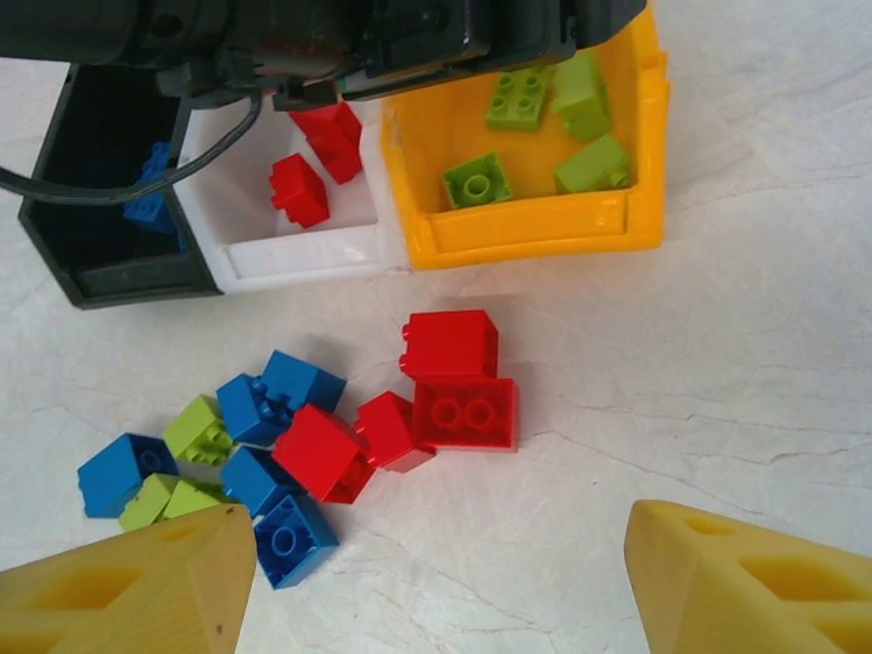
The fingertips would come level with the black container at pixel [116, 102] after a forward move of 34.6 centimeters.
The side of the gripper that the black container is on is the left.
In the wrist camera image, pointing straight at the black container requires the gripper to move up.
